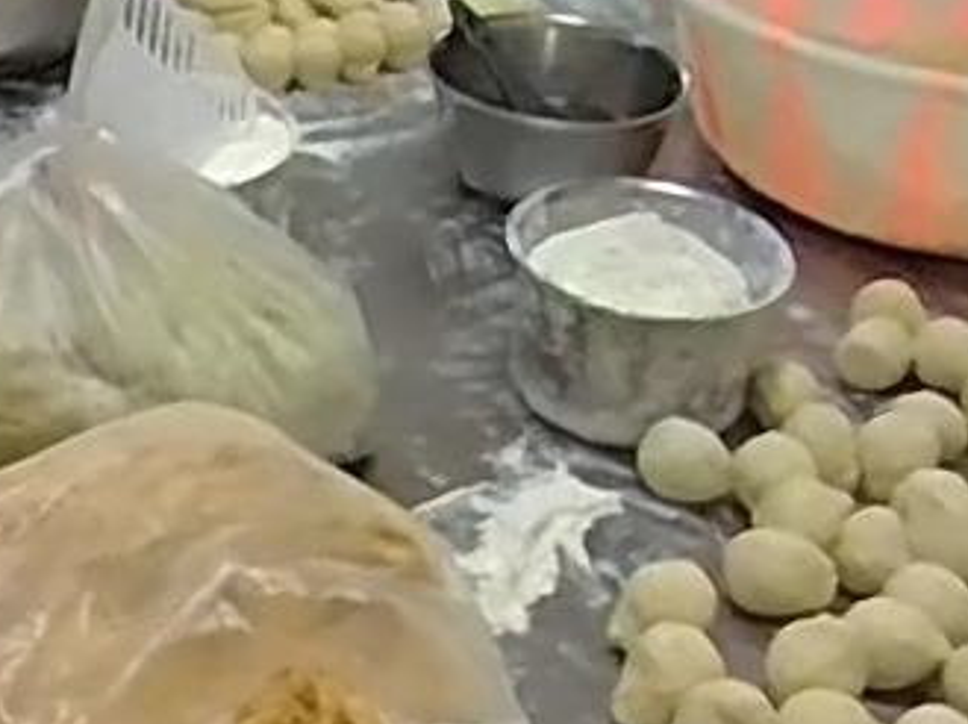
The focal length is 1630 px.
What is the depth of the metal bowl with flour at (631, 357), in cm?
89.3
